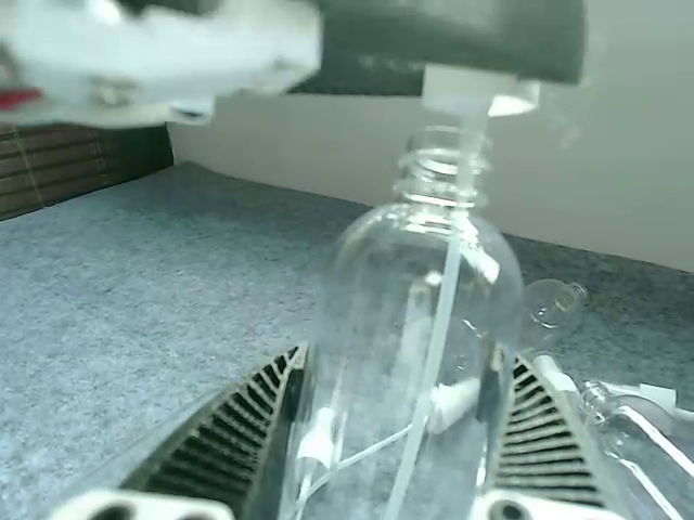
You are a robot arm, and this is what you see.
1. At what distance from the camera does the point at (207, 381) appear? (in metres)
0.32 metres
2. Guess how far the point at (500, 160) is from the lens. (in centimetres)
46 centimetres
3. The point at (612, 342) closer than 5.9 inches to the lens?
no
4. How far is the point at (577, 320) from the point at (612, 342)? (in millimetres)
30 millimetres
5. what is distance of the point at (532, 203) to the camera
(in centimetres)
46 centimetres
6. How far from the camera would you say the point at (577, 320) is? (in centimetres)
36 centimetres
